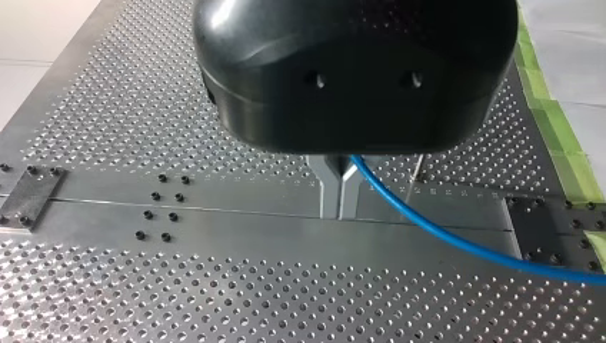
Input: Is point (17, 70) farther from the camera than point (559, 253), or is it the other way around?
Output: Point (17, 70).
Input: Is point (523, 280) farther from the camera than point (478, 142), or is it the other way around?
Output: Point (478, 142).
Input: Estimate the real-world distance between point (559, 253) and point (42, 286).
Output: 58.5 centimeters.
